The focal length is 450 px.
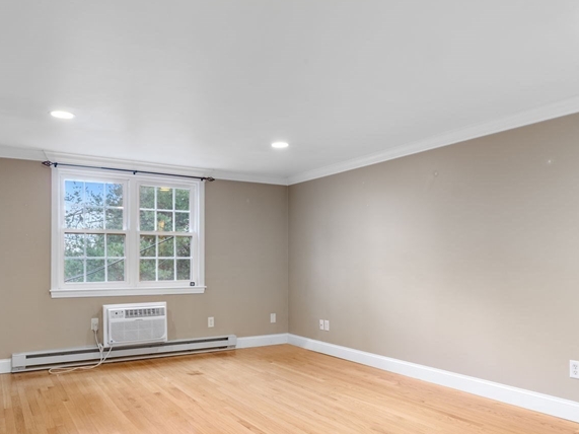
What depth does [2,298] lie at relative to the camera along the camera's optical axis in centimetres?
452

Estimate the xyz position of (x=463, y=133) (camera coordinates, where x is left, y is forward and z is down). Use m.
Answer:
(-1.51, 4.10, -0.71)

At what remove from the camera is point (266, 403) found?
3.55m

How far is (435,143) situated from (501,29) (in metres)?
2.02

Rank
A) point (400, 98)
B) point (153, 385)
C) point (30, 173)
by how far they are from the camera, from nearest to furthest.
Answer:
point (400, 98), point (153, 385), point (30, 173)

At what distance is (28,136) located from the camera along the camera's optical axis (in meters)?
4.20

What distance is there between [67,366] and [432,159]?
432cm

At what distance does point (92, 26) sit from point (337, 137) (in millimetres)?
2516

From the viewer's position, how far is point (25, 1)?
6.67 feet

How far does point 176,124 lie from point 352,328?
298 centimetres

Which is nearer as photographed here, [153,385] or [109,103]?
[109,103]

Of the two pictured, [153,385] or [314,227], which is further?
[314,227]

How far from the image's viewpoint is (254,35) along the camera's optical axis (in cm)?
238

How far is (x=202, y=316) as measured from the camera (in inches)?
224

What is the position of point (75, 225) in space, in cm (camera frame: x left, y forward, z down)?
(243, 505, 11)

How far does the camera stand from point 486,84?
3098 millimetres

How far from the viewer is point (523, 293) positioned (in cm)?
357

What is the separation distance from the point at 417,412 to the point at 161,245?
3576 mm

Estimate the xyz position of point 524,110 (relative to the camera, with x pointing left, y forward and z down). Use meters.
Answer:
(-1.78, 3.61, -0.79)

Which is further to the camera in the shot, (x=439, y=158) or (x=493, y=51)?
(x=439, y=158)

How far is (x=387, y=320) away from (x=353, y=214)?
4.21 ft

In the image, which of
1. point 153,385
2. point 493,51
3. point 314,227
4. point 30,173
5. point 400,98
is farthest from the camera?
point 314,227

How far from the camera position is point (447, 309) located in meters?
4.12
